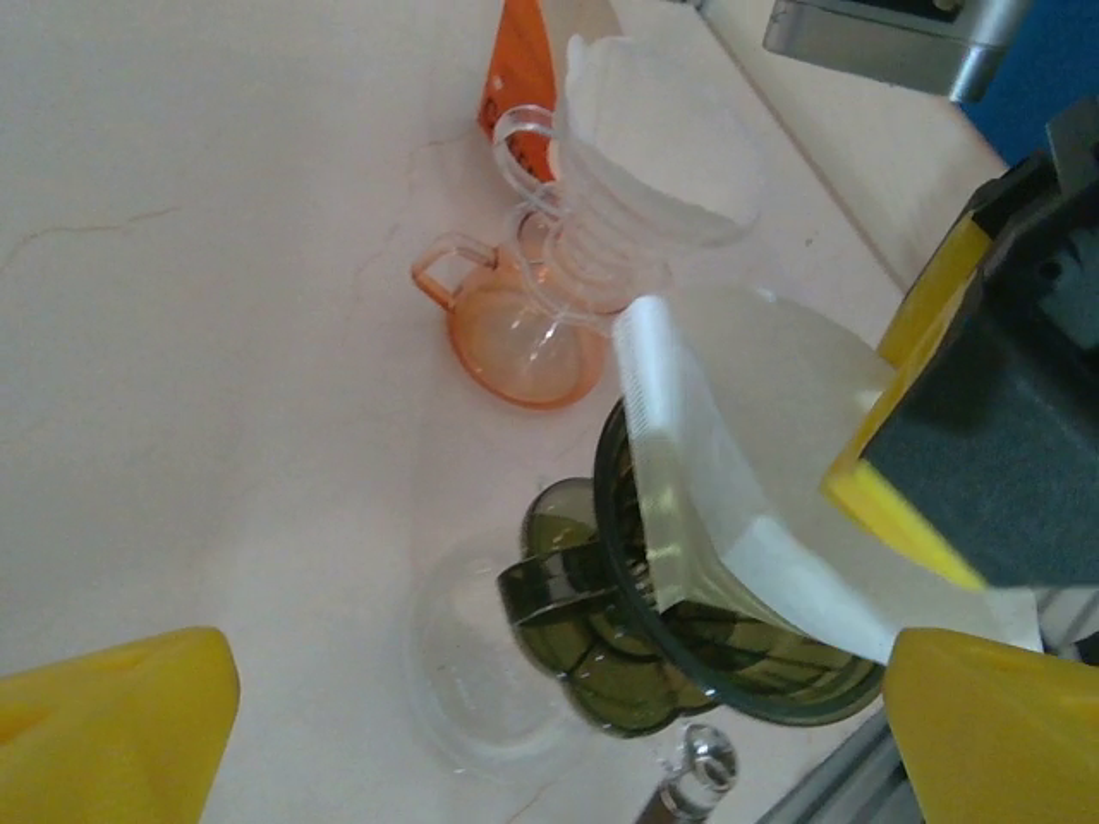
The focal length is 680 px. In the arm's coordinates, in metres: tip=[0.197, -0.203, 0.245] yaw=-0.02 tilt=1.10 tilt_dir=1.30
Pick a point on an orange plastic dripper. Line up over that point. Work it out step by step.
Orange plastic dripper: pixel (512, 339)
Where the gripper would land: (314, 790)
Gap right in the picture ~ 0.072 m
Gap up in the picture ~ 0.244 m
Picture right, in the arm's axes = (cos(yaw), sin(yaw)) = (cos(-0.02), sin(-0.02)) = (1.000, -0.020)
Picture up, in the arm's axes = (-sin(yaw), cos(yaw)) = (0.020, 1.000)
Move = gap right * picture right + gap up * picture up = 0.072 * (1.000, -0.020) + 0.244 * (0.020, 1.000) = (0.077, 0.243) m
Target = tip + move = (0.197, -0.203) + (0.077, 0.243) = (0.274, 0.040) m
Length of the move = sqrt(0.077**2 + 0.243**2) = 0.255 m
Lined up already (within 0.02 m)? 0.255 >= 0.02, so no
